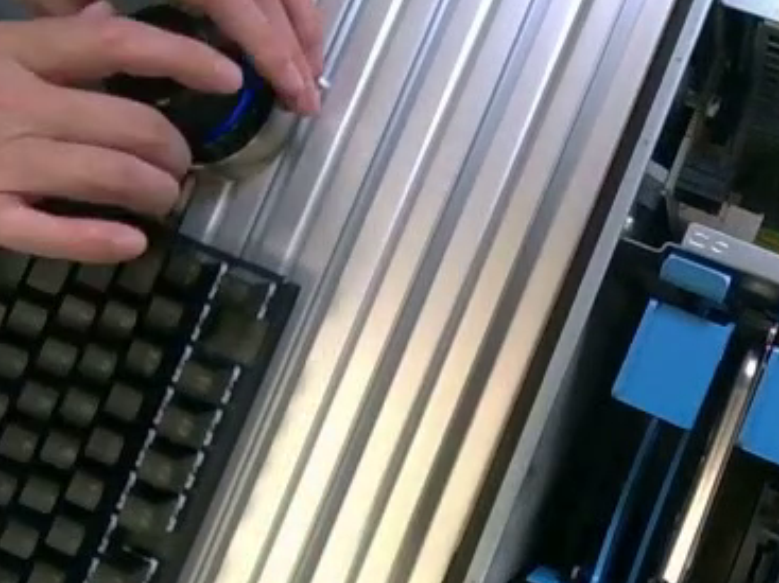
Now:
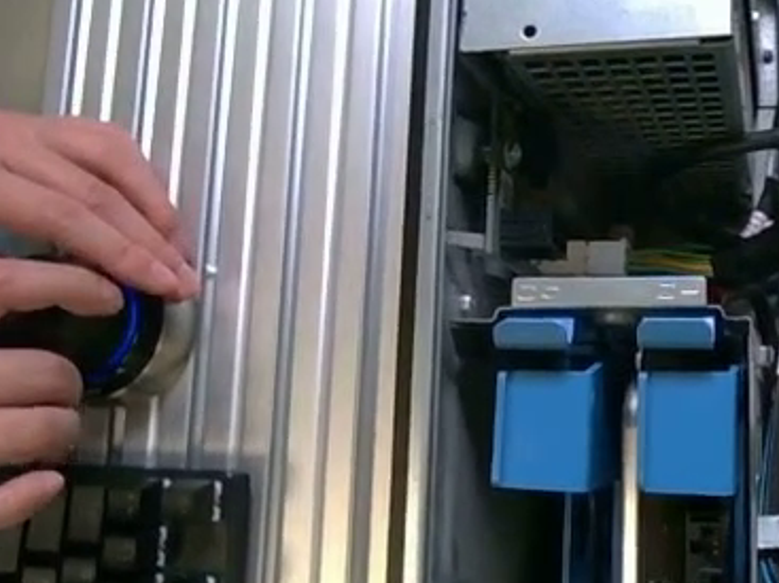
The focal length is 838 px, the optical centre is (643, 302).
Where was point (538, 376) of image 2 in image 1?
[683, 315]
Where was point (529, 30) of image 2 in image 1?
out of view
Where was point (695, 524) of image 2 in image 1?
[771, 491]
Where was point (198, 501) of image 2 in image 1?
[252, 295]
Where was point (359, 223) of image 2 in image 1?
[481, 94]
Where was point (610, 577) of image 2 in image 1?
[672, 508]
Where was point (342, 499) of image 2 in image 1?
[378, 341]
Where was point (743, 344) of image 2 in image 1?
out of view
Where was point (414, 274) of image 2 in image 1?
[615, 187]
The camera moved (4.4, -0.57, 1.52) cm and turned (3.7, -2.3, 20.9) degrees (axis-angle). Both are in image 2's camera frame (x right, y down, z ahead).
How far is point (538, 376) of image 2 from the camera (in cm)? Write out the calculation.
In image 1: (683, 315)
Lens distortion: small
Corrected for the turn = (683, 315) rotated by (-3.7, 2.3, -20.9) degrees = (728, 347)
Parallax in x = 728 - 538 = 190 px
Pixels from centre = 728 - 643 = 85 px
Depth = (focal length · move right - pixels from centre · move ahead) / parallax = (838 · 4.4 - 85 · 1.52) / 190 = (3687.2 - 129.2) / 190 = 3558 / 190 = 18.7 cm
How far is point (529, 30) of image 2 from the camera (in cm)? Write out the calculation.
In image 1: out of view, so can't triangulate
Depth by eye ≈ 19.0 cm
